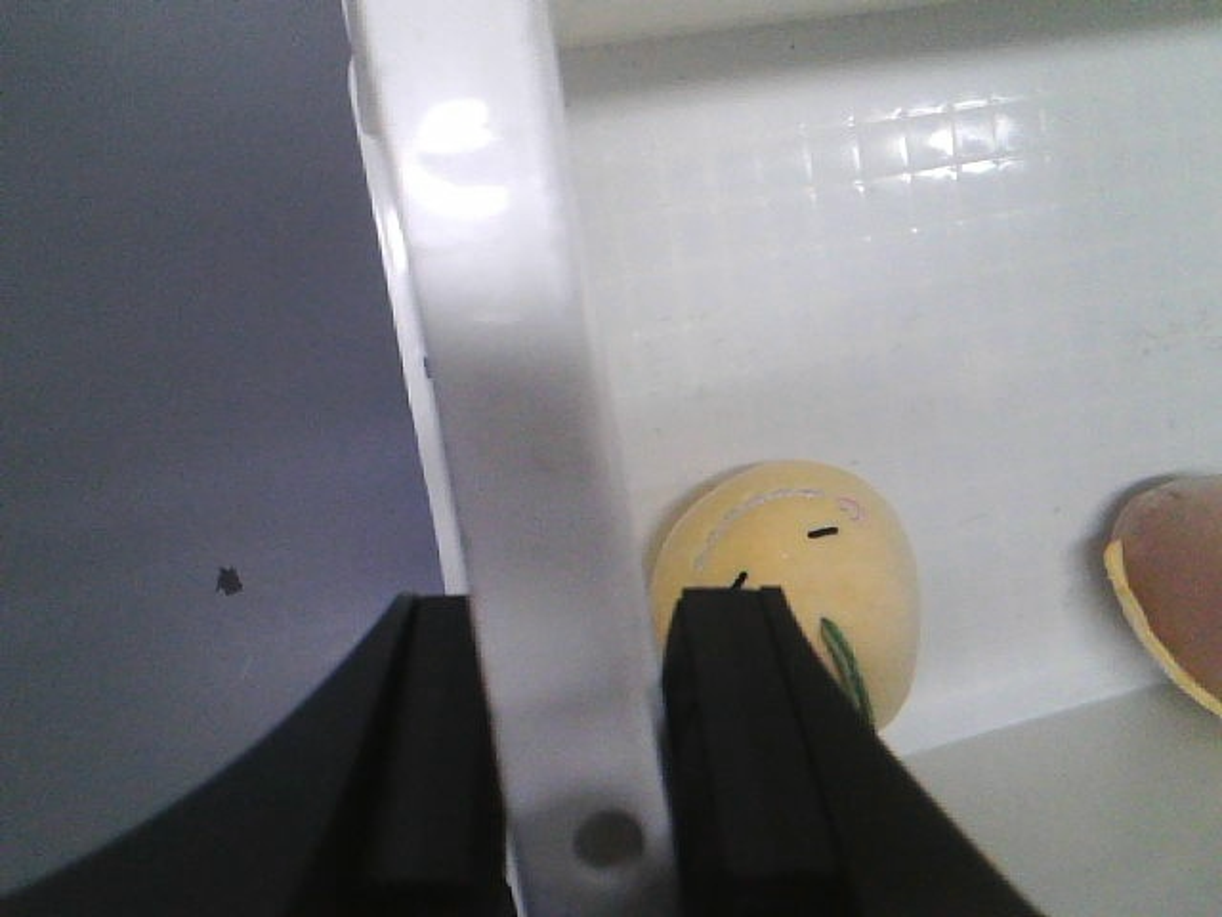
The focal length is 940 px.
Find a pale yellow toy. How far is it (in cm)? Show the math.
Pixel: (808, 530)
Opposite edges: (674, 525), (917, 621)
Size in pixels = sqrt((917 - 674)^2 + (621 - 525)^2) = 261 px
Real size ≈ 7.7 cm
Distance from the camera = focal length * real size / size in pixels = 940 * 7.7 / 261 = 27.7 cm
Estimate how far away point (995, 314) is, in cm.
33.4
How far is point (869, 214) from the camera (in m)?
0.33
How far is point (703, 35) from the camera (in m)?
0.31
